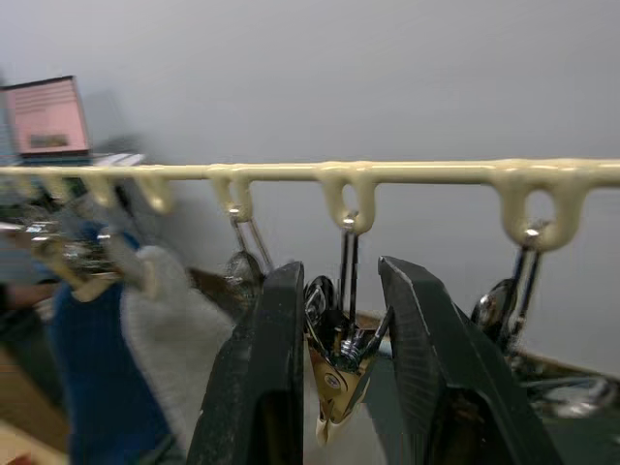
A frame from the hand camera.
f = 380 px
**Question:** Which of point <215, 368> and point <344, 426> is the camera farther from?
**Answer:** point <344, 426>

**Question:** In the actual world, point <53, 100> is how far from point <289, 408> (cm)?
**Answer:** 122.1

**Question:** Is point <210, 403> nearer the camera than point <339, 390>, or is it the reverse?
**Answer:** point <210, 403>

**Question:** I'd like to know which is nearer the camera: point <53, 100> or point <289, 408>.
**Answer:** point <289, 408>

**Question:** distance camera point <430, 309>
In cm, please.
**Answer:** 7.4

**Question:** How far is point <215, 368> located from point <339, 390> (cm)?
**Answer:** 4.9

